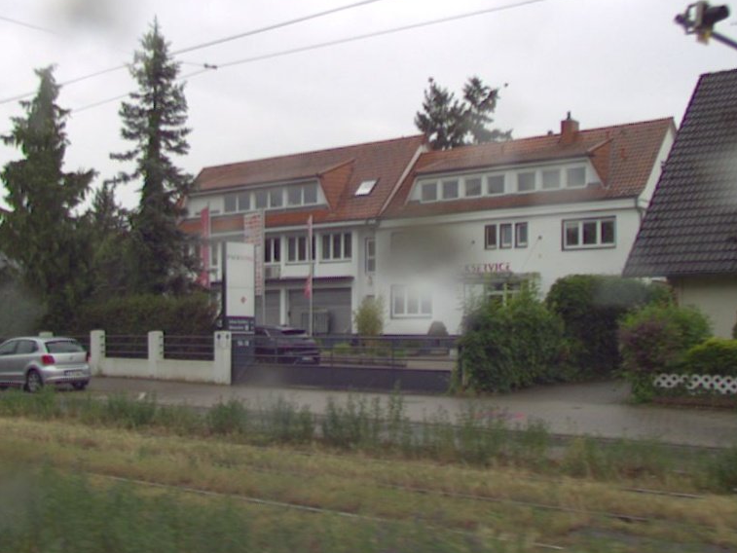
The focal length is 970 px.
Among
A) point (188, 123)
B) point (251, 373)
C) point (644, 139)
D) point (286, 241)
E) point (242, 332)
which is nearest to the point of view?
point (251, 373)

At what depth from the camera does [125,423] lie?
14.6 metres

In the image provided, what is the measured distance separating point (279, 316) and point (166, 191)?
25.9m

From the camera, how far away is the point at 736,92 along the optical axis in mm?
29071

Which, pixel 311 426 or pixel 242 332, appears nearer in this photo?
pixel 311 426

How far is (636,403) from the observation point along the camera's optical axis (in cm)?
2017

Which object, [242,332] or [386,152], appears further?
[386,152]

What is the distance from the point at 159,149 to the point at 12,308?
7.83 meters

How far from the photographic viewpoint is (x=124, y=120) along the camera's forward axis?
108 feet

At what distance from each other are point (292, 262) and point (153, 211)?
27.3 metres

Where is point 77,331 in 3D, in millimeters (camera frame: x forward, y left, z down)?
(31693, 9802, 1792)

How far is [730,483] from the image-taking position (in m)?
9.81

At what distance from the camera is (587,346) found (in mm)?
27500

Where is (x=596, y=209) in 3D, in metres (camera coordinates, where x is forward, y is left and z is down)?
(47.35, -10.56, -3.03)

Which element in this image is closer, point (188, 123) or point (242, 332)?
point (242, 332)

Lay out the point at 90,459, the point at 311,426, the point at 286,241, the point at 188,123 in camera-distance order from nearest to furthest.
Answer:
the point at 90,459 < the point at 311,426 < the point at 188,123 < the point at 286,241

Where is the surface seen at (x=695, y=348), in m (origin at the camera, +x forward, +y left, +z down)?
(21.22, -6.78, 1.47)

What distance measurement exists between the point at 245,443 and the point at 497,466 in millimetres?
3730

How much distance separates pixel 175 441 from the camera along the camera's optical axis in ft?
44.3

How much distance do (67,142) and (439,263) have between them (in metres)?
23.0

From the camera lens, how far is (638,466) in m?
10.5

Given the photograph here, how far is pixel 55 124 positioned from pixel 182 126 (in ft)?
17.8

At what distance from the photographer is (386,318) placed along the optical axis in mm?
54183
